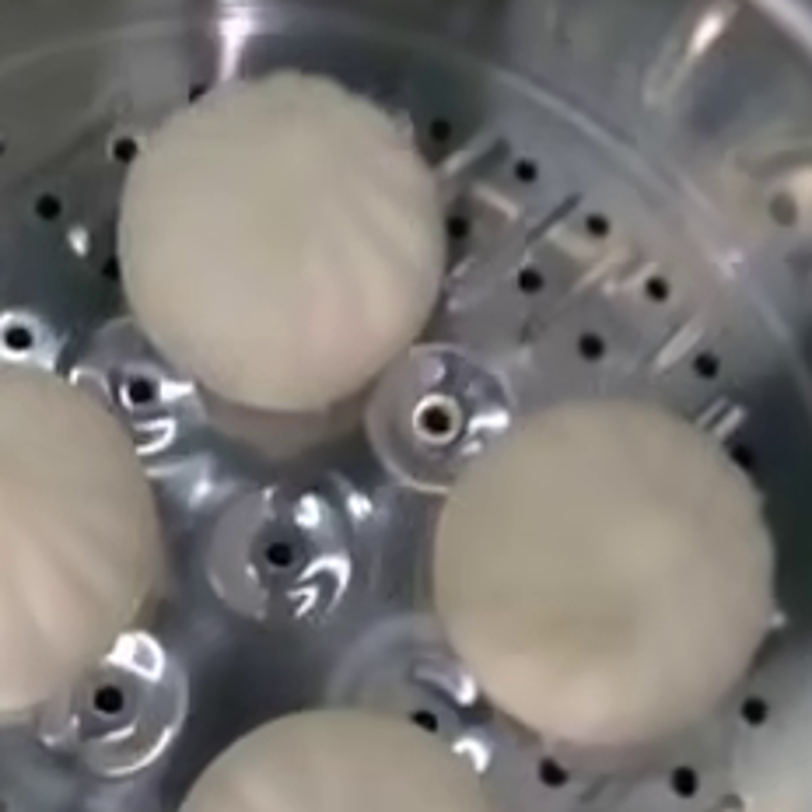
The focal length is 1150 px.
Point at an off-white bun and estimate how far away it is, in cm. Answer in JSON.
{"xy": [281, 201], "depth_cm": 23.7}
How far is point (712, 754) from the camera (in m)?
0.265
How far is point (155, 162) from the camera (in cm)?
24.4
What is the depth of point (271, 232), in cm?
23.7
